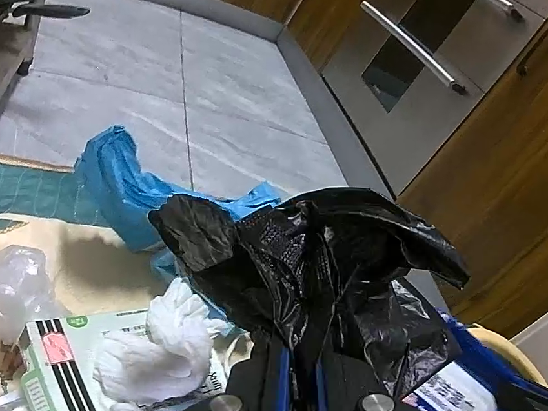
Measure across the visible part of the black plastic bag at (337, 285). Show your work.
Real size ≈ 6.2 cm
Edge pixels: (252, 331), (438, 232)
Apparent size = sqrt((438 - 252)^2 + (331 - 232)^2) = 211 px
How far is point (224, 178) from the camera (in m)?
0.808
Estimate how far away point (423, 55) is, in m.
0.802
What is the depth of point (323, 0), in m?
1.308
